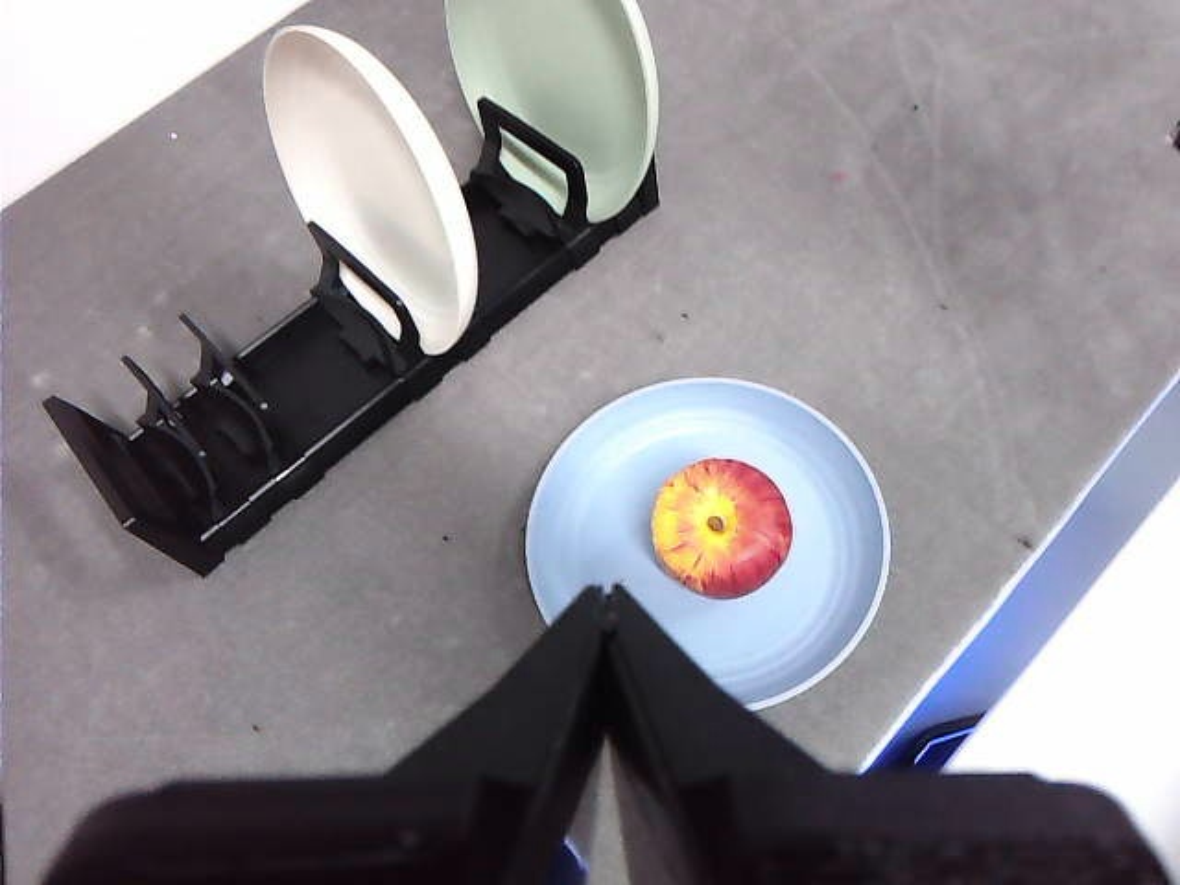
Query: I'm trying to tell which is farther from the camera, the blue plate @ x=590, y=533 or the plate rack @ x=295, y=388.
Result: plate rack
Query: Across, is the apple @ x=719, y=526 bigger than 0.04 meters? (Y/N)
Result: Y
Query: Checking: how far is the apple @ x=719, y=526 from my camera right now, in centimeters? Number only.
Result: 46.0
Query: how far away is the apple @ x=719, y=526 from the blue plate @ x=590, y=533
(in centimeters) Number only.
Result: 7.9
